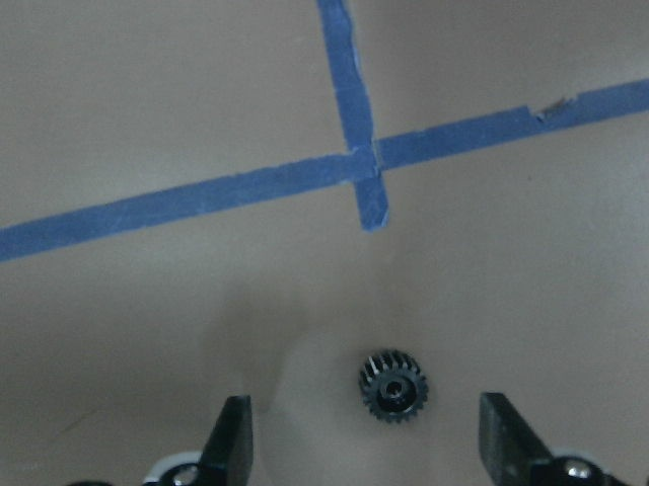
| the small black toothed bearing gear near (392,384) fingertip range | 1.5 centimeters |
